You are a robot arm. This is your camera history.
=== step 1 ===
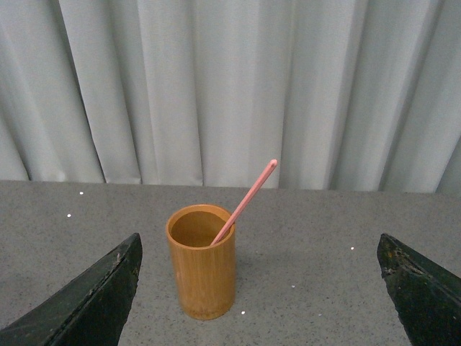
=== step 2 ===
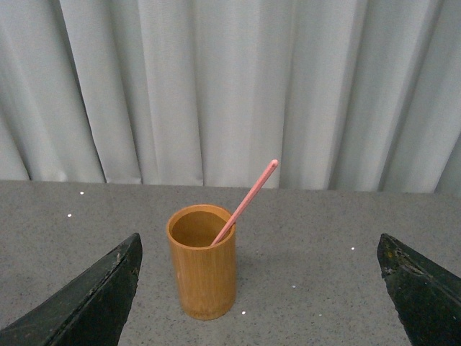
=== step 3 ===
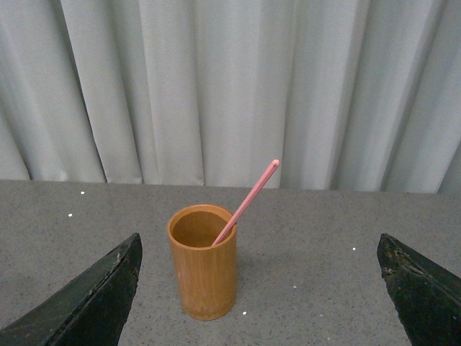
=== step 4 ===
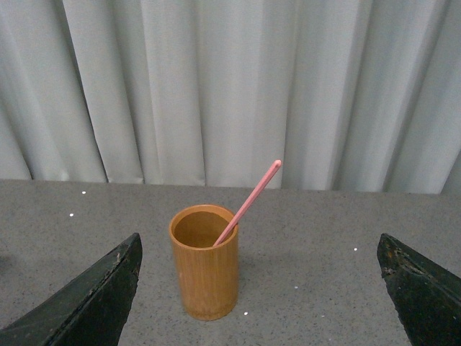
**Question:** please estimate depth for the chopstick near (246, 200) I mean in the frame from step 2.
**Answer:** 32.0 centimetres

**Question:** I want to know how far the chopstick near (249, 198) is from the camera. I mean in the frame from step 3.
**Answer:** 31.7 centimetres

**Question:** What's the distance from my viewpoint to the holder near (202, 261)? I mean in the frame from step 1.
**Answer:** 31.6 centimetres

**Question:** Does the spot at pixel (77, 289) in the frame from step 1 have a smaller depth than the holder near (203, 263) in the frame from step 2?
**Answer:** yes

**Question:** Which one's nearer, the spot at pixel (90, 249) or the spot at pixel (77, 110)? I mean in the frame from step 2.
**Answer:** the spot at pixel (90, 249)

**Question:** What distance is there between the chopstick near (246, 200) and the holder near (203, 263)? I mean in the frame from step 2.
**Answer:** 8.5 centimetres

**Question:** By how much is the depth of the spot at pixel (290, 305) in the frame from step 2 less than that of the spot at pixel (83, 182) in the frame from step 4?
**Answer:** 25.5 centimetres

